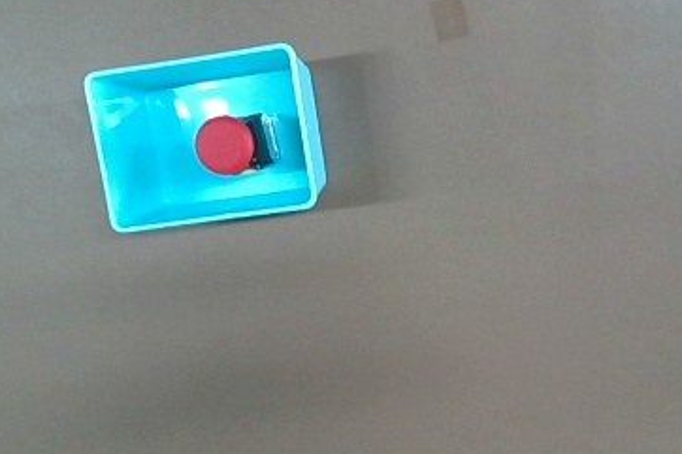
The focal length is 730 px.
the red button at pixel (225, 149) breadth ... 39 millimeters.
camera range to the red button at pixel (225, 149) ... 489 millimeters.
